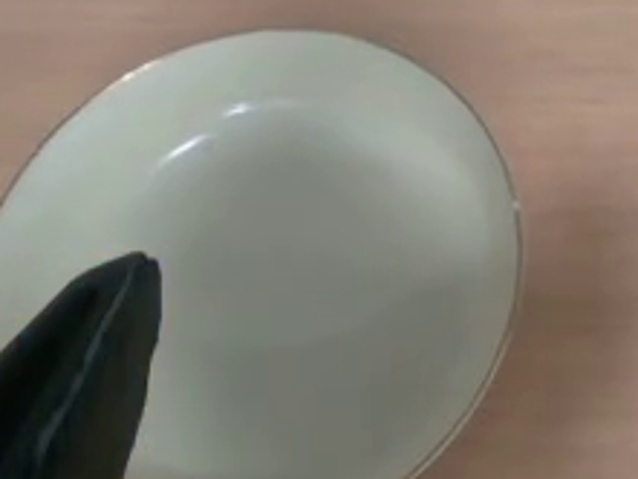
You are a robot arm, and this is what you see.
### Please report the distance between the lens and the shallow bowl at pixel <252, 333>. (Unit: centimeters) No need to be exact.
Close to 25 cm.

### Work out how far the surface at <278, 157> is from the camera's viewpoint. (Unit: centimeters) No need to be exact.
Estimated at 28 cm.

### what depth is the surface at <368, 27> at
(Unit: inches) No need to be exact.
I'd say 12 in.

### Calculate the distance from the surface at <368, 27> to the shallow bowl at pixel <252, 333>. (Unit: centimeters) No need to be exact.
I'd say 11 cm.

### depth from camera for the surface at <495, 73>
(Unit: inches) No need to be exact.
Roughly 11 in.

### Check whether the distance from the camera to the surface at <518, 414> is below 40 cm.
yep

